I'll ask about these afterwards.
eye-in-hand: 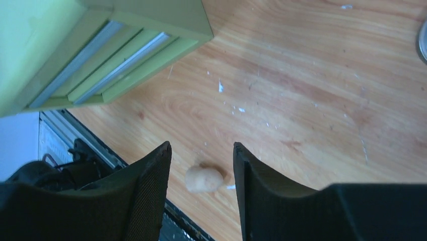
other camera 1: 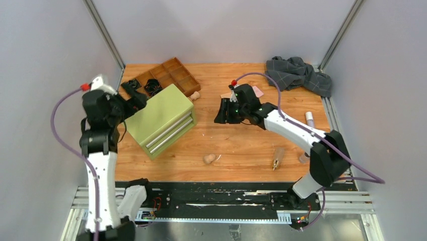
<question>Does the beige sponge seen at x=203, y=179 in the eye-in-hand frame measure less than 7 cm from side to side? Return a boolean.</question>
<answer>True</answer>
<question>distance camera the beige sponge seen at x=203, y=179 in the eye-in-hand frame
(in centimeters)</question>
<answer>Approx. 29.3 cm</answer>
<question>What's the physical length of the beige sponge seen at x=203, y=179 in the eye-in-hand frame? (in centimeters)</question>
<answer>Approx. 5.4 cm</answer>
